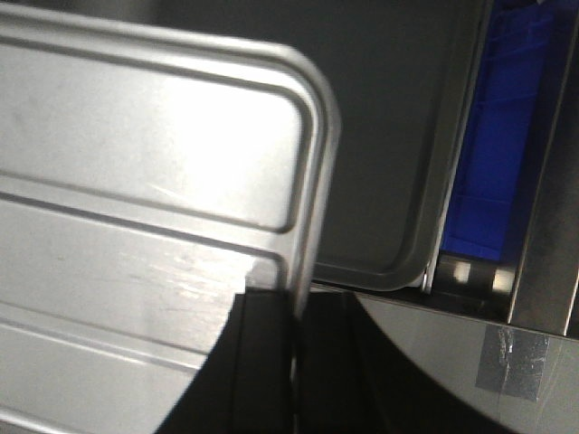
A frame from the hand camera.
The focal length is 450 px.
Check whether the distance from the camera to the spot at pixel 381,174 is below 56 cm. yes
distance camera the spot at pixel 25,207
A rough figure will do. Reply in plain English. Depth: 13 cm.
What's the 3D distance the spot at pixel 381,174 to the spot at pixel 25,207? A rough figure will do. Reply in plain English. roughly 23 cm
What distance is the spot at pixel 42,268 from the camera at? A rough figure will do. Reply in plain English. Roughly 14 cm from the viewpoint.
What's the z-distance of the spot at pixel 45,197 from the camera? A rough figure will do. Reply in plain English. Roughly 13 cm from the viewpoint.
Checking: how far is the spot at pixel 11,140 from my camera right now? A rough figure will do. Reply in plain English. Approximately 13 cm.
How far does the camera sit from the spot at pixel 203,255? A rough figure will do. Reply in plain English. It's 12 cm away.
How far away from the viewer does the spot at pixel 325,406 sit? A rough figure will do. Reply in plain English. Around 7 cm.
